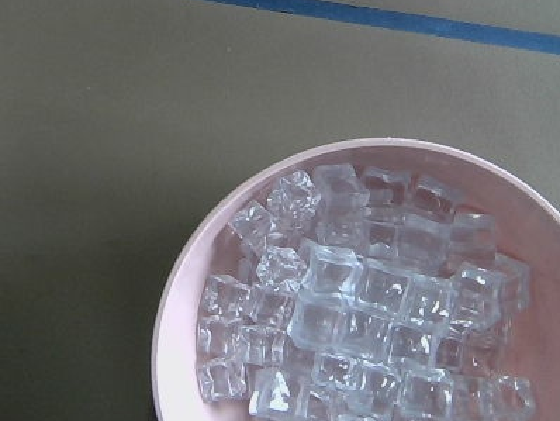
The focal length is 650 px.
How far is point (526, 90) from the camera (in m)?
0.37
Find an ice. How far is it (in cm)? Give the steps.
Position in the image: (220, 378)
Endpoints: (199, 381), (245, 377)
Size in the image = √((245 − 199)² + (381 − 377)²) = 46 px
Actual size ≈ 2.4 cm
Distance = focal length × actual size ÷ size in the image = 650 × 2.4 ÷ 46 = 33.9 cm
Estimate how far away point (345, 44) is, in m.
0.37
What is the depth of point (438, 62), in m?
0.37
